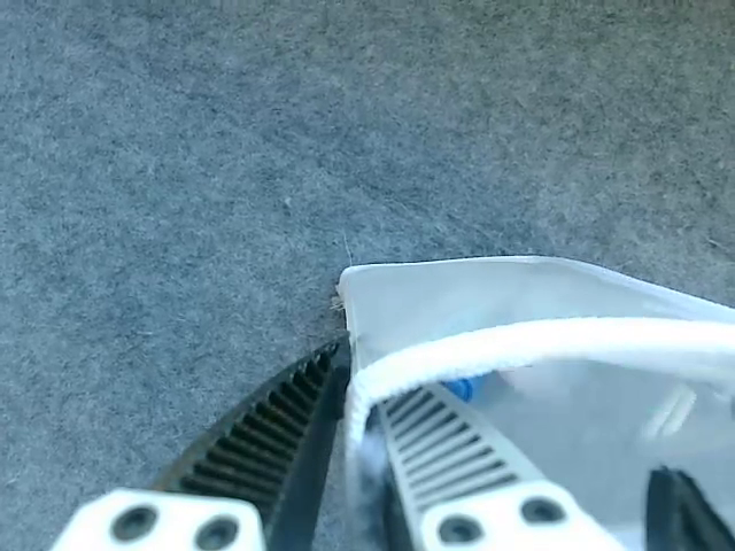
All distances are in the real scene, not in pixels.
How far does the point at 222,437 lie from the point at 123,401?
163 mm

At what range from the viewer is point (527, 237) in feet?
0.837

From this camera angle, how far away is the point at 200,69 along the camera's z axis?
261mm

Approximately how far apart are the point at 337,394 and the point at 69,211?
0.192 metres

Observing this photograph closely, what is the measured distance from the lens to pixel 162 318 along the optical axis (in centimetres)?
24.2

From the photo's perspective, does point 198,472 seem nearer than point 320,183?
Yes

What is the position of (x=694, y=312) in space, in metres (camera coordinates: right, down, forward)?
(0.156, 0.017, 0.250)

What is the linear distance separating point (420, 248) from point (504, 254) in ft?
0.135

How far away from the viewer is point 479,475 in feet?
0.294

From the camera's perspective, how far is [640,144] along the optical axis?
26.5 centimetres

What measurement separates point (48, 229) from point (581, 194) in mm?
258

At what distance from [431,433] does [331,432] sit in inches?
1.04

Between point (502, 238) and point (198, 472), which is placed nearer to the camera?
point (198, 472)

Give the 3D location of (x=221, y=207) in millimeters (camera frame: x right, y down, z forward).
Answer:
(-71, -34, 251)

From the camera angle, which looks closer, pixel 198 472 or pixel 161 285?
pixel 198 472

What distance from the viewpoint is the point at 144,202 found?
249 mm

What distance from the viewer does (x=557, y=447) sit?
9.08 inches

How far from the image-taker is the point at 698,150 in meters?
0.266

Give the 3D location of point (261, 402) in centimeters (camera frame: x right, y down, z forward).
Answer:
(-2.3, 2.7, 11.0)

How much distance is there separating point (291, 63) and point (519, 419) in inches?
8.11

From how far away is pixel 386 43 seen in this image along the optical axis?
0.878ft
